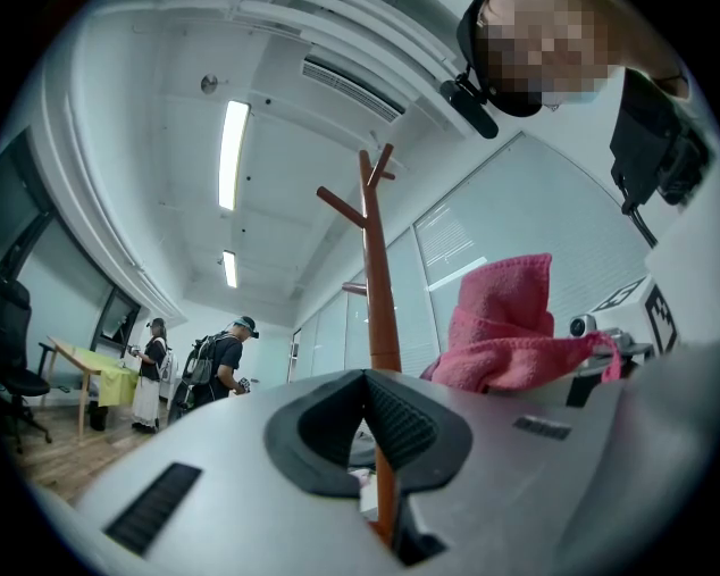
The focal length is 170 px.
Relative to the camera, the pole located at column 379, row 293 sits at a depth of 19 cm.
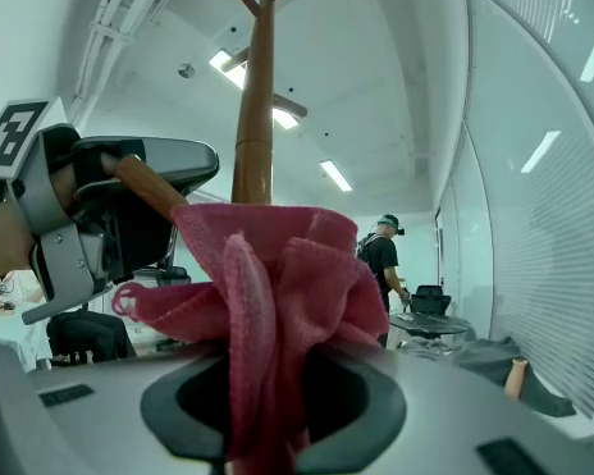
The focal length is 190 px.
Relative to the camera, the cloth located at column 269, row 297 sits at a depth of 9 cm.
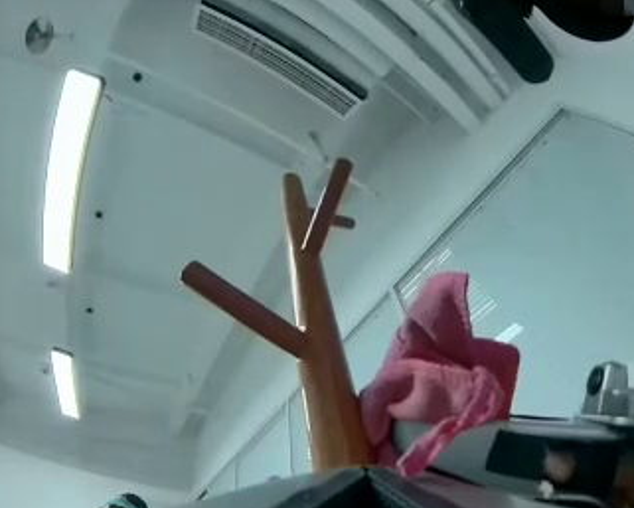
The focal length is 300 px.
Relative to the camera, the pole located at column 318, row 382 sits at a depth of 14 cm.
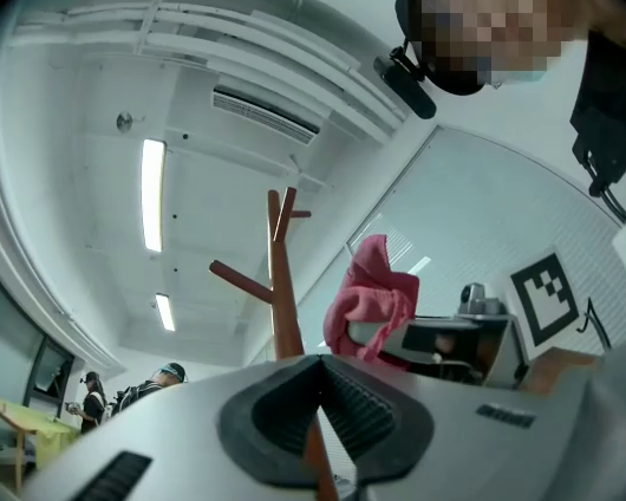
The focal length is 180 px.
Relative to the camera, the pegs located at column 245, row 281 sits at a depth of 20 cm.
